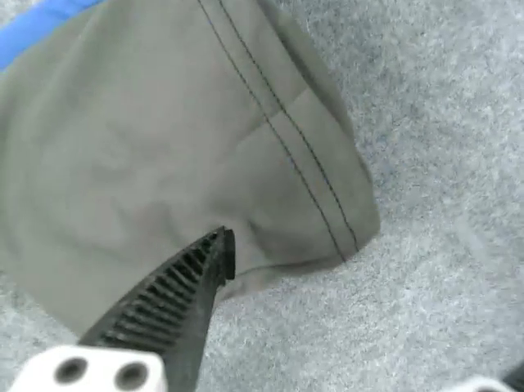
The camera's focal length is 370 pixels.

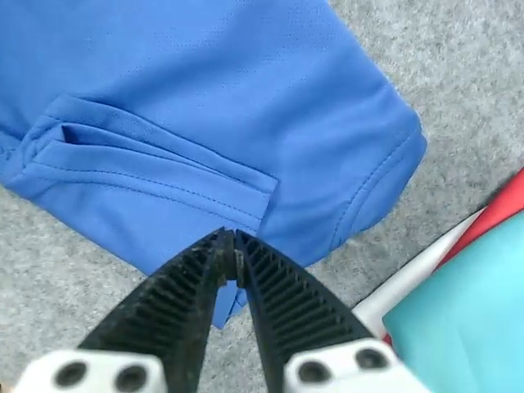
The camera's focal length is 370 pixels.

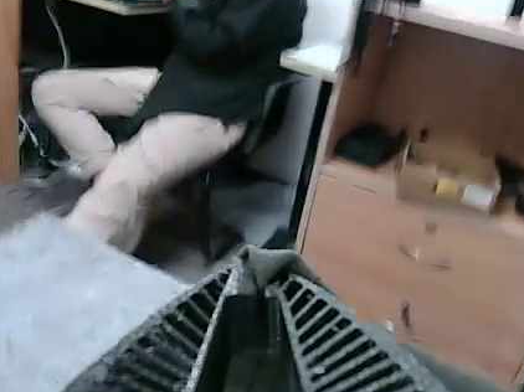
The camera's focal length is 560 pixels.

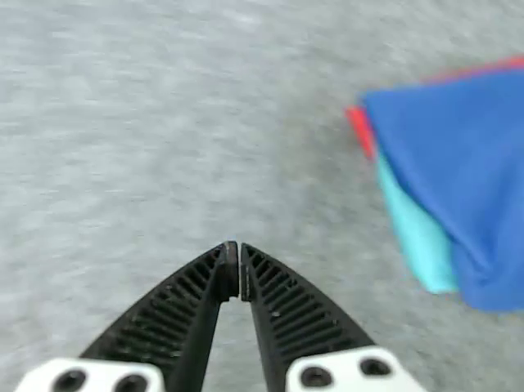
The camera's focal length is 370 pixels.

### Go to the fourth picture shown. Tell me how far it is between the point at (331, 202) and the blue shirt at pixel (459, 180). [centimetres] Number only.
8.7

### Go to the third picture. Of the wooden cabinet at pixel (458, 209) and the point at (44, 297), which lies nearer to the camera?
point at (44, 297)

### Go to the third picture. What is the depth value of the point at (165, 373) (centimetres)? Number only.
9.2

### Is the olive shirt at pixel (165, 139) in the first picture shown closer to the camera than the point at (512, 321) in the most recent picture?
yes

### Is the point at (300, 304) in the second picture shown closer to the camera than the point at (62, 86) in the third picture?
yes

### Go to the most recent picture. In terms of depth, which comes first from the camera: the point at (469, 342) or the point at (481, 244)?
point at (481, 244)

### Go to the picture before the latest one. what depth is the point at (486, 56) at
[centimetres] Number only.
110.9

